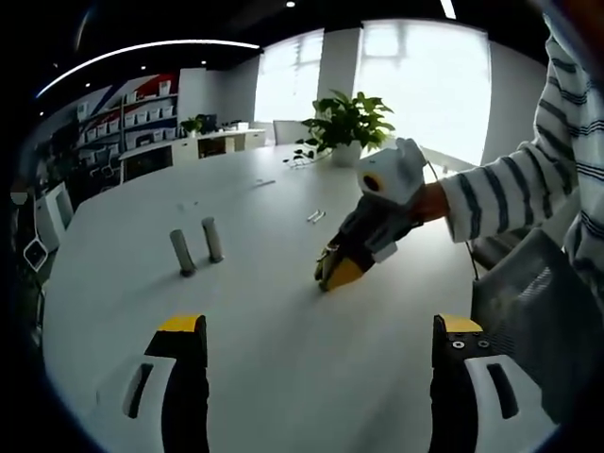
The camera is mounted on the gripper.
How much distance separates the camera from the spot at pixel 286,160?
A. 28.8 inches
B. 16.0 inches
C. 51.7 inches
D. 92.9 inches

A

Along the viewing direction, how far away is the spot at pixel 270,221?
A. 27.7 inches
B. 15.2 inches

B

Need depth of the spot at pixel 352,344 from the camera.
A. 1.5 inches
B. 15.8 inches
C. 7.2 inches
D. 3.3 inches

C

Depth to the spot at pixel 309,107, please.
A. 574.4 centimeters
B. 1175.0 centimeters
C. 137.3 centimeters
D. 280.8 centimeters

D

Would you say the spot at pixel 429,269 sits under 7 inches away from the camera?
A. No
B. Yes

A

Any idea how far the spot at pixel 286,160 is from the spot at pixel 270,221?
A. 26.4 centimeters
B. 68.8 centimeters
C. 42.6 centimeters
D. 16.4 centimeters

C

